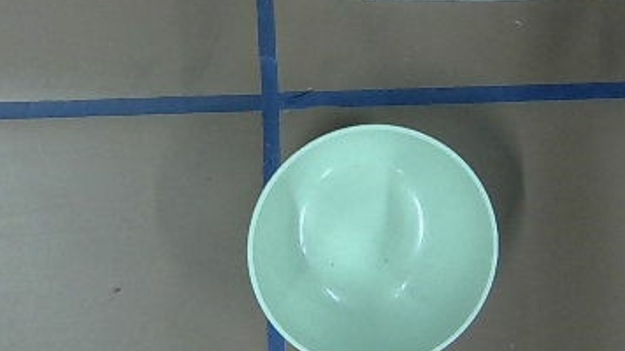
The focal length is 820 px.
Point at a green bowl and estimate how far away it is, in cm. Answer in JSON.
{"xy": [371, 232], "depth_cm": 48.0}
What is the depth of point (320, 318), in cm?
45.8
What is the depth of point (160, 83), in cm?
47.3
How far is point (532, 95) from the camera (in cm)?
48.6
